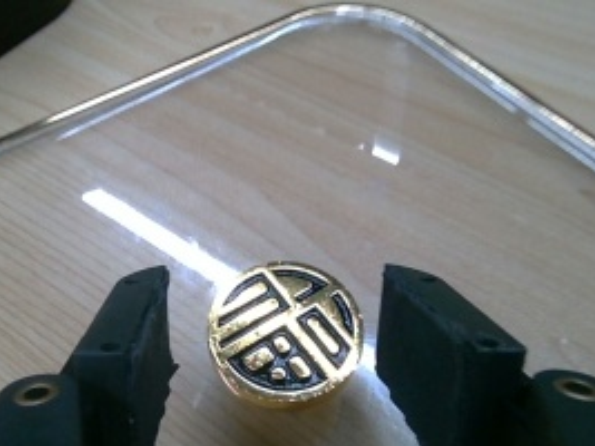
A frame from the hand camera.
**How wide must the gripper open to fit around the round gold knob? A rough figure will do. Don't use digits.**
three centimetres

